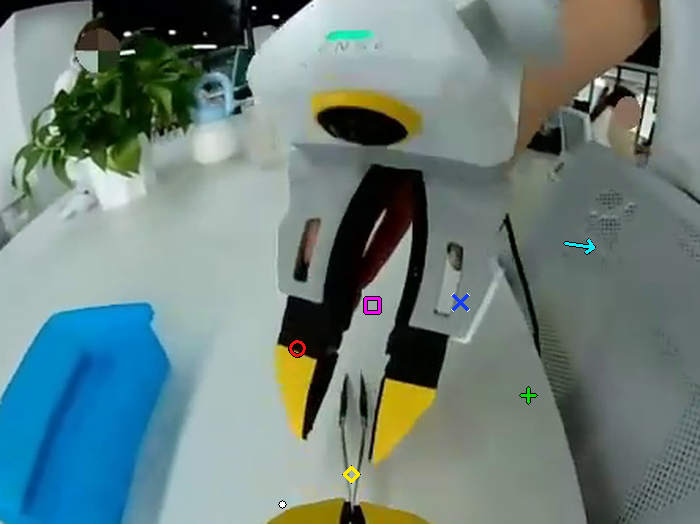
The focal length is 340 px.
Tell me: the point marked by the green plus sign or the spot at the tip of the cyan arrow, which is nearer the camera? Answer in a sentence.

Checking the point marked by the green plus sign against the spot at the tip of the cyan arrow, the one with less depth is the point marked by the green plus sign.

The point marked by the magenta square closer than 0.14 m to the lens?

no

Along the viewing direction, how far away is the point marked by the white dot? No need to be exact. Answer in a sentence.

The camera sees the point marked by the white dot at a depth of 0.14 m.

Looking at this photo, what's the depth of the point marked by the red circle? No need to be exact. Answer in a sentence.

The z-distance from the camera to the point marked by the red circle is 0.14 m.

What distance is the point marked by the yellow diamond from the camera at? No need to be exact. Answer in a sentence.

The photo places the point marked by the yellow diamond at a depth of 0.15 m.

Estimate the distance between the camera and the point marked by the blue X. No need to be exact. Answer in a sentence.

The distance from the camera to the point marked by the blue X is 0.12 m.

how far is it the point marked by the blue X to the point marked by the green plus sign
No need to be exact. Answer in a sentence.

Between the point marked by the blue X and the point marked by the green plus sign, the distance is 0.13 m.

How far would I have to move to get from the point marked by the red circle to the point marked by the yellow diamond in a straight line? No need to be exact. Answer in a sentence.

The Euclidean distance from the point marked by the red circle to the point marked by the yellow diamond measures 0.08 m.

